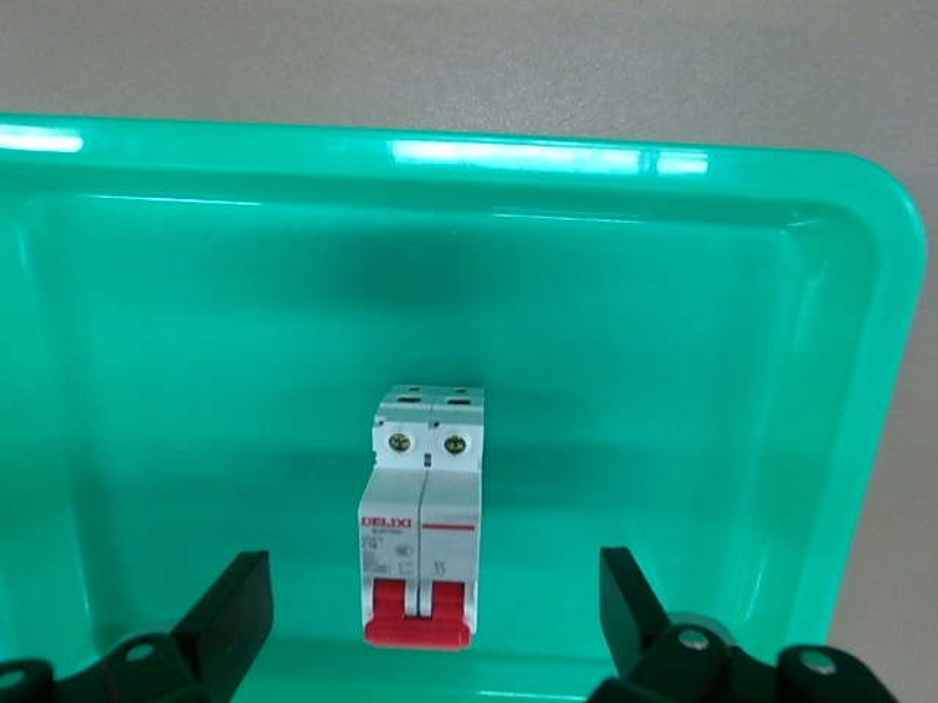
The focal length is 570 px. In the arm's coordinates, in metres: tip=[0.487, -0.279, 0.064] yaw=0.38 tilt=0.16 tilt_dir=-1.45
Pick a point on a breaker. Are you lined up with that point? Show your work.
Breaker: pixel (422, 516)
Going straight down, the gripper lands at: (436, 554)
Gap right in the image ≈ -0.004 m
Gap up in the image ≈ 0.012 m
Image right, in the arm's axes = (cos(yaw), sin(yaw)) = (cos(0.38), sin(0.38)) = (0.929, 0.371)
Image up, in the arm's axes = (-sin(yaw), cos(yaw)) = (-0.371, 0.929)
Move = gap right × image right + gap up × image up = -0.004 × (0.929, 0.371) + 0.012 × (-0.371, 0.929) = (-0.008, 0.010) m
New position = tip + move = (0.487, -0.279) + (-0.008, 0.010) = (0.479, -0.269) m
Distance to move = √((-0.008)² + 0.010²) = 0.013 m
Lined up (within 0.02 m)? 0.013 < 0.02, so yes
